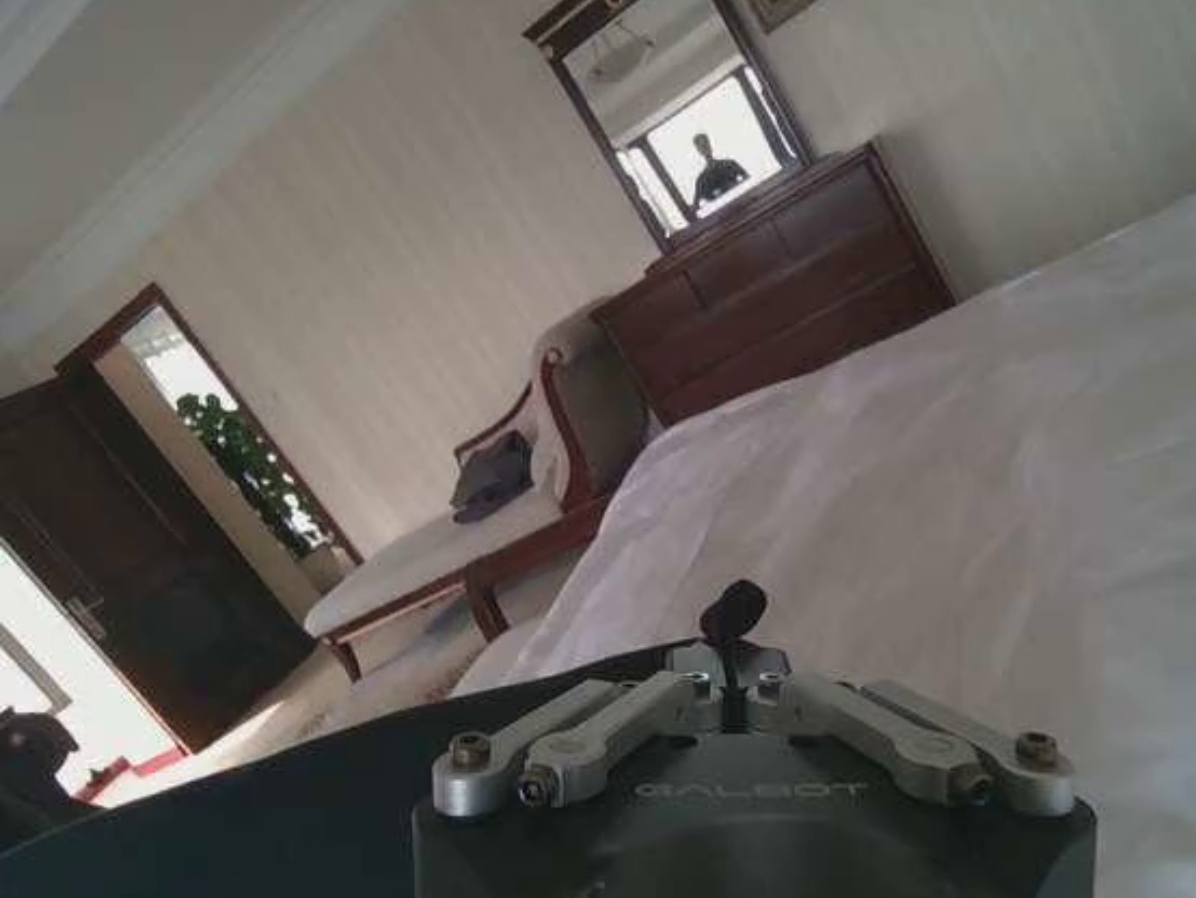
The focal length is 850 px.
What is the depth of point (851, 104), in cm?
312.1
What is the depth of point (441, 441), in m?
4.162
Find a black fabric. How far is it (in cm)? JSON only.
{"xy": [497, 473], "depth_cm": 345.2}
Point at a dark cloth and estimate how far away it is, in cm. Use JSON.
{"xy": [722, 175], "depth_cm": 329.8}
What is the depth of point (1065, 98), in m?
2.946
